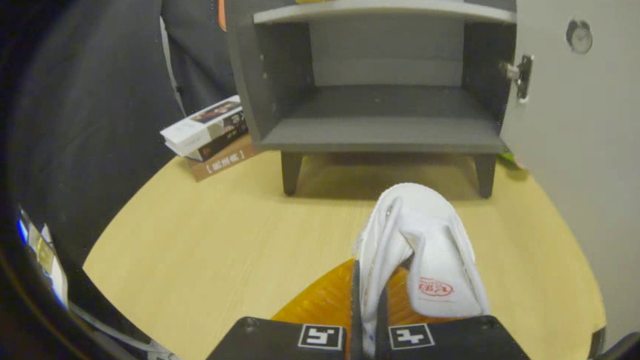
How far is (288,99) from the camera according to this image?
0.395 metres

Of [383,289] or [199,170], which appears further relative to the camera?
[199,170]

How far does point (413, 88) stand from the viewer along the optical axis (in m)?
0.438

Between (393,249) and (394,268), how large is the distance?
15mm

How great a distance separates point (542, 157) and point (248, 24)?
38.5 cm

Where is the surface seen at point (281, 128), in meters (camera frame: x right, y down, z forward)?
(-0.060, -0.089, 0.355)

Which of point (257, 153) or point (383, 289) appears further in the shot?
point (257, 153)

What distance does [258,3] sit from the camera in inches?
9.33

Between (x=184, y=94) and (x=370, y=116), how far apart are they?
2.786 feet

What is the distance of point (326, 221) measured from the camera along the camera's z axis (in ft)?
1.149

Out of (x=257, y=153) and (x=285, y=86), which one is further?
(x=257, y=153)

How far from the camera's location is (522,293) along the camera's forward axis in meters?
0.169

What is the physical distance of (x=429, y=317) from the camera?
0.245 feet

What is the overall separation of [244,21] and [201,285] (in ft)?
1.297

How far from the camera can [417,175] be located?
1.322 ft

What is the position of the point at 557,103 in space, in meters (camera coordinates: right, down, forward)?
(0.192, -0.071, 0.112)

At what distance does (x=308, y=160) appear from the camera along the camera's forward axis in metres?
0.494
